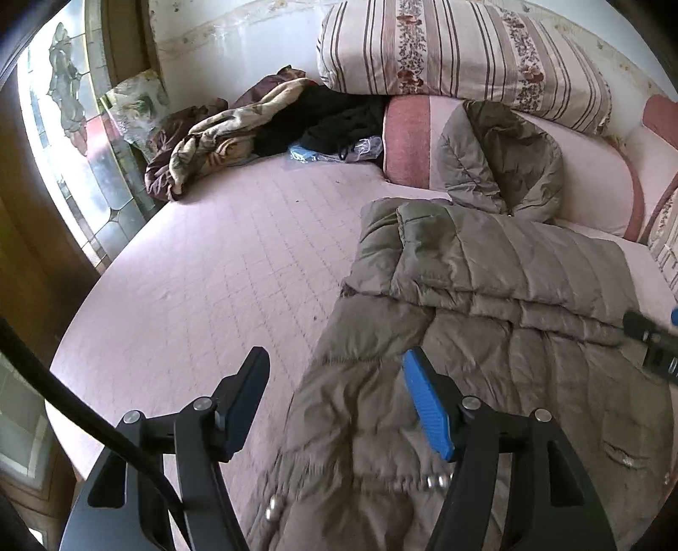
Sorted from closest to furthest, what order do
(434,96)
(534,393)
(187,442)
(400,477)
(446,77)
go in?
(187,442) → (400,477) → (534,393) → (446,77) → (434,96)

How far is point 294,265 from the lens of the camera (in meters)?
0.36

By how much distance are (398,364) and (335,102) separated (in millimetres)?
649

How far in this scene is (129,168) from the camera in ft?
2.15

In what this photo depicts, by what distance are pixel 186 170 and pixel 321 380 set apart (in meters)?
0.61

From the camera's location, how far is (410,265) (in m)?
0.25

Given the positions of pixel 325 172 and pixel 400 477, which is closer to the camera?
pixel 400 477

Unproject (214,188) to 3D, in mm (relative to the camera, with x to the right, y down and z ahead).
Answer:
(-300, -227, 550)

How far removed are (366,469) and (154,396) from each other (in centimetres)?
24.1

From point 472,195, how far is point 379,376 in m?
0.34

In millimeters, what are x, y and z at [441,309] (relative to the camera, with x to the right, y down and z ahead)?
(109, 28, 259)

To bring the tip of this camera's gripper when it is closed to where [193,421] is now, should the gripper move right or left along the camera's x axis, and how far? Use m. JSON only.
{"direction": "left", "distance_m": 0.044}

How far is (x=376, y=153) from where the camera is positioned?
56.8 cm

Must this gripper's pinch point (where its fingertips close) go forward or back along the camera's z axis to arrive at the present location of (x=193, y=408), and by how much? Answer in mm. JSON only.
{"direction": "back", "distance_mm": 63}

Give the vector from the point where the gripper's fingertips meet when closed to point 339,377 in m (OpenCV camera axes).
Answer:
(0.002, 0.043, 0.073)

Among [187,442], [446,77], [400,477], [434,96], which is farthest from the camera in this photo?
[434,96]

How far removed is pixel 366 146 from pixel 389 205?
31.1cm

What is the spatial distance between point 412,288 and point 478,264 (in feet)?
0.25

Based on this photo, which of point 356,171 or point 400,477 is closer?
point 400,477

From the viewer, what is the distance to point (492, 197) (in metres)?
0.37

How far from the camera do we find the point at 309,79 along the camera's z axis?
560 millimetres

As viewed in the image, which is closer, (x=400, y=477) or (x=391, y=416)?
(x=400, y=477)

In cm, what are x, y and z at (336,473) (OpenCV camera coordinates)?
(-0.1, 13.9, 15.2)

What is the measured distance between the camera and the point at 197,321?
30.0 cm

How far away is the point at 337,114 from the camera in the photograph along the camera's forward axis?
58.0 centimetres

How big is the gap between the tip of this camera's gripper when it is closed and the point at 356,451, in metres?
0.10

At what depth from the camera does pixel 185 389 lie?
23.3 centimetres
